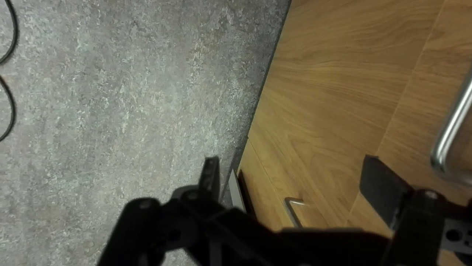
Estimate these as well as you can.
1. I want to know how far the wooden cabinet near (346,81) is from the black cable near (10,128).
approximately 979 mm
